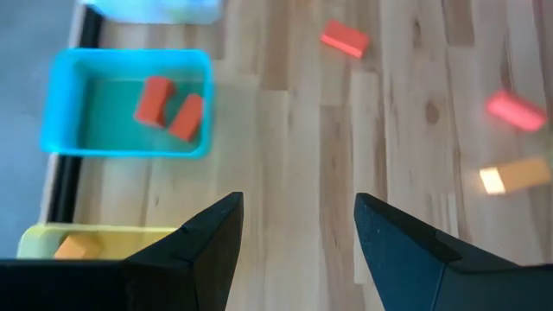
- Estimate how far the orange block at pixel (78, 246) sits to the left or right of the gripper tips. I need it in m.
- 0.243 m to the left.
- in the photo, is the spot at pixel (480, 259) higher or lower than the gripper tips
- Lower.
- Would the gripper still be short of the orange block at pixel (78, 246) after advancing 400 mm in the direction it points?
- No.
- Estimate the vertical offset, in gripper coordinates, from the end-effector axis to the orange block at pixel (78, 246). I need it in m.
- 0.151 m down.
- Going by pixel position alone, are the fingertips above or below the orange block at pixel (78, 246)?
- Above.
